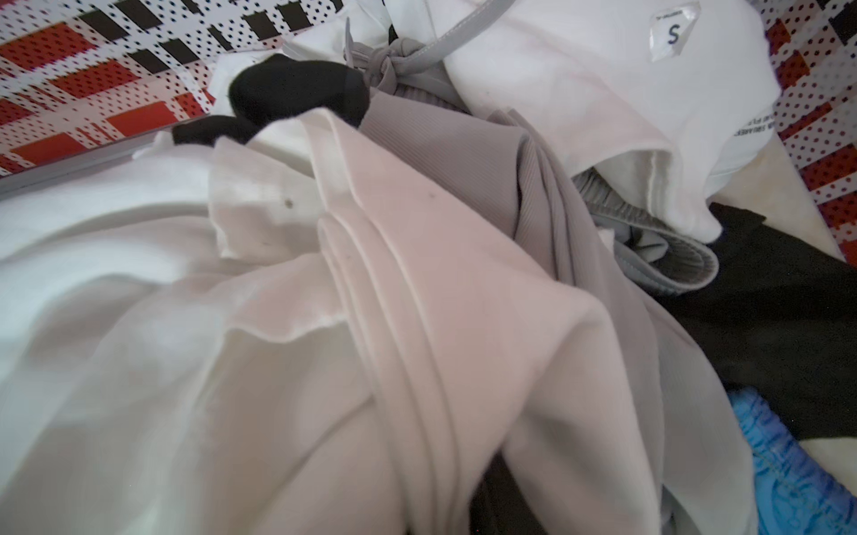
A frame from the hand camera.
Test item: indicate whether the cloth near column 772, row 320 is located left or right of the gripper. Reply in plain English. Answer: Confirmed: right.
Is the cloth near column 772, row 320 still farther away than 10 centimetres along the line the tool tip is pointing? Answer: No
